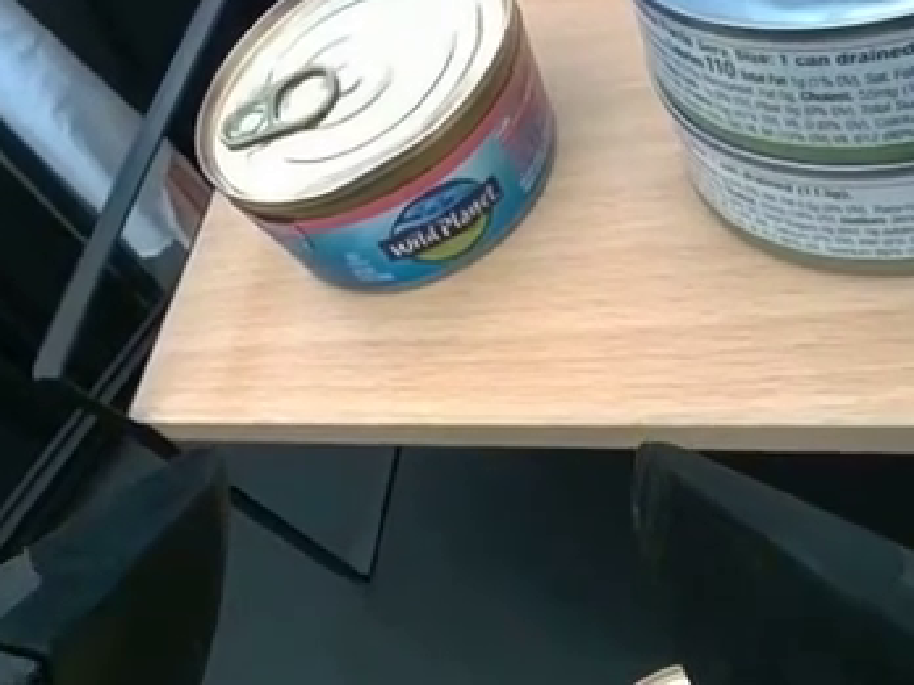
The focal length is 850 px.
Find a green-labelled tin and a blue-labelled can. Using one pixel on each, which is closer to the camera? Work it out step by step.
Green-labelled tin: pixel (910, 216), depth ≈ 14.3 cm
Blue-labelled can: pixel (374, 124), depth ≈ 18.8 cm
Comparison: 14.3 < 18.8
Closer: green-labelled tin
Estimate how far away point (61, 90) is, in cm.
114.2
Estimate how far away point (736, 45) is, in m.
0.13
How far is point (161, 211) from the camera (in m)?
1.31
